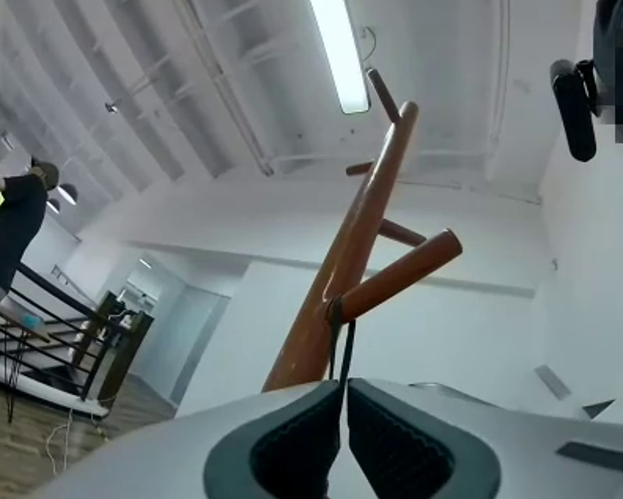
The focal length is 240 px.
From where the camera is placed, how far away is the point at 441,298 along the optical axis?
139.6 centimetres

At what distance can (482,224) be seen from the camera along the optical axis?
162.4 cm

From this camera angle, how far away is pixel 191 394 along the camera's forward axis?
1.417 m

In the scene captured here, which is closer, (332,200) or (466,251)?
(466,251)

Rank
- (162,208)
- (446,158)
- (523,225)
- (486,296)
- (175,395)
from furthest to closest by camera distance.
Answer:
(162,208), (175,395), (446,158), (523,225), (486,296)

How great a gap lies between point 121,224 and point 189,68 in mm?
3068

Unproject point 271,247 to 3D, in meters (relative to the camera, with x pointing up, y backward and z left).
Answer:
(0.016, -2.183, 0.369)

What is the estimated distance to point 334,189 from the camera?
248.1 cm

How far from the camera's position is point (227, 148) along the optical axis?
315.3 cm

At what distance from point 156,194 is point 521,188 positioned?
529.1cm

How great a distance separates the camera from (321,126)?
94.31 inches

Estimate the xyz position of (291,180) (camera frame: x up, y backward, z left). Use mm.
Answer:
(846, -2870, 245)

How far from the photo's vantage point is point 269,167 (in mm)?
3027

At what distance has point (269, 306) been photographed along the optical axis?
1.762 meters

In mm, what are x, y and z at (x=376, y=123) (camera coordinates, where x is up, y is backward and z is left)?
(1218, -2097, -601)

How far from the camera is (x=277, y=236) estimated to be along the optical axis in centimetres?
225.2

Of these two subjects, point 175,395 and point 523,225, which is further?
point 175,395

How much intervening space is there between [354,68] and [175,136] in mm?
2902

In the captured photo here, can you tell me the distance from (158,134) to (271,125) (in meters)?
2.099

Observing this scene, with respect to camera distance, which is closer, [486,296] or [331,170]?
[486,296]

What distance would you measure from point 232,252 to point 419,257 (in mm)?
2365

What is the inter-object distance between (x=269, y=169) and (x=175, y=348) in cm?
325.6

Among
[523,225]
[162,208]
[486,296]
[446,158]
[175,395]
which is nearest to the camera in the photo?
[486,296]
